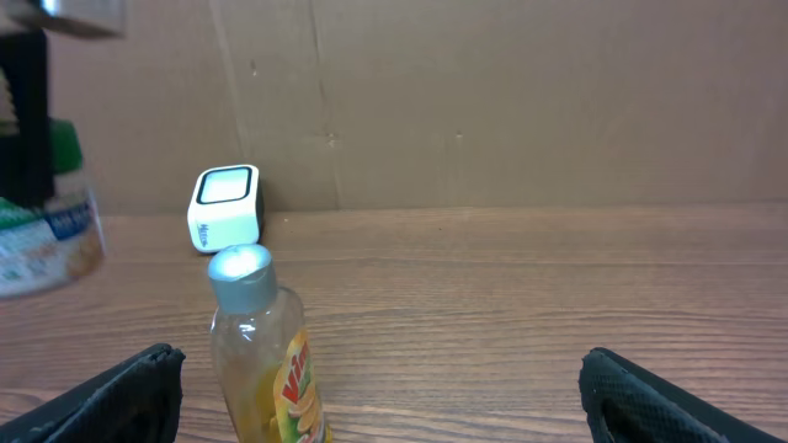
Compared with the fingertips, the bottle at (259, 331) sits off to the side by 67 millimeters to the left.
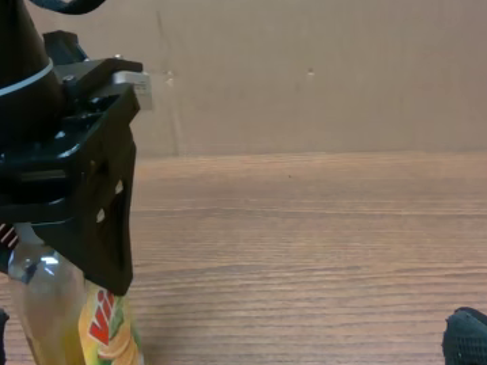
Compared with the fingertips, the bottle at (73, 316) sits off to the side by 77 millimeters to the left.
